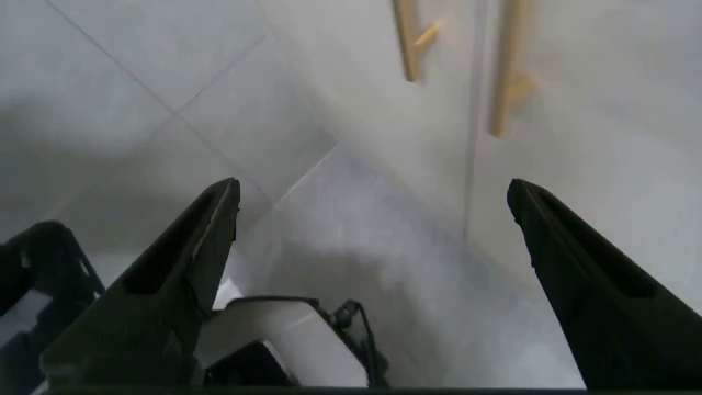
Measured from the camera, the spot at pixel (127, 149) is 23.3 inches away.
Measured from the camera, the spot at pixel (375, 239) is 32.3 inches away.
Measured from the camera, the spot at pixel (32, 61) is 17.6 inches away.
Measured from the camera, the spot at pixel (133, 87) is 21.2 inches away.
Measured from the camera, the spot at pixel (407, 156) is 22.8 inches away.
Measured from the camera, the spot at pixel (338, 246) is 33.0 inches away.
